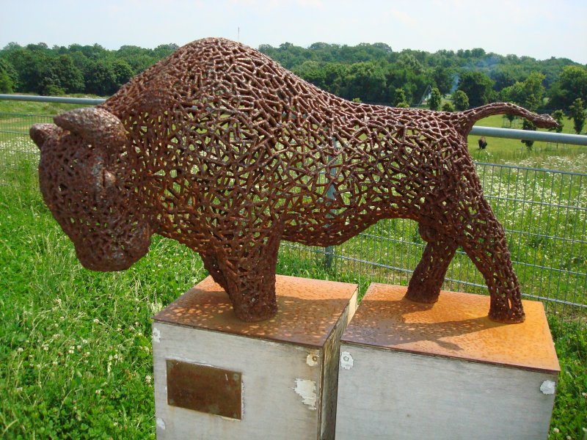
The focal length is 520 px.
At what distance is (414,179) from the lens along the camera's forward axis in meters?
2.67

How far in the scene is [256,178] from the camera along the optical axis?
2.50 m

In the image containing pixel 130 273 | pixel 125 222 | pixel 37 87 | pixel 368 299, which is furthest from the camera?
pixel 37 87

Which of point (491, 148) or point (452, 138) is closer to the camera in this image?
point (452, 138)

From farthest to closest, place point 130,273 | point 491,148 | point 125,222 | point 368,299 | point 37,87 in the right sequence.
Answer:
1. point 37,87
2. point 491,148
3. point 130,273
4. point 368,299
5. point 125,222

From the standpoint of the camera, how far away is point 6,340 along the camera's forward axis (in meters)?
3.62

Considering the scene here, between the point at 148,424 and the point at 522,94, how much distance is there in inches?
1536

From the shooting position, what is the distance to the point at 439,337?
2.72 m

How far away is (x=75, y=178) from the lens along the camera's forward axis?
2.31m

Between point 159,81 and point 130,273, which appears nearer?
point 159,81

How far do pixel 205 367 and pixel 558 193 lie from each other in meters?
3.16

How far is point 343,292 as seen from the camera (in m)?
3.41

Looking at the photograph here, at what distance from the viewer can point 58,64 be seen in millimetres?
26219

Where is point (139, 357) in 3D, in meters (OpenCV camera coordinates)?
(-1.11, 0.99, 3.72)

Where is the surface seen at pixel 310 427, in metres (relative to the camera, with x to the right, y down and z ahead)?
(0.09, 1.10, 2.72)

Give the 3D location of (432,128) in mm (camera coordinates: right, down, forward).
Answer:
(734, -482, 2727)

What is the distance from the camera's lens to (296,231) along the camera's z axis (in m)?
2.82

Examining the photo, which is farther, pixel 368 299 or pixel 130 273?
pixel 130 273

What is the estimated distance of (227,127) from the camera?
8.00 ft

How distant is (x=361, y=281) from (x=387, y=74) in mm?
35095

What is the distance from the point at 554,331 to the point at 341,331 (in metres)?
2.13

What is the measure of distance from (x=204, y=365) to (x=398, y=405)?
1046 mm

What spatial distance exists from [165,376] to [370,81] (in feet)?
112
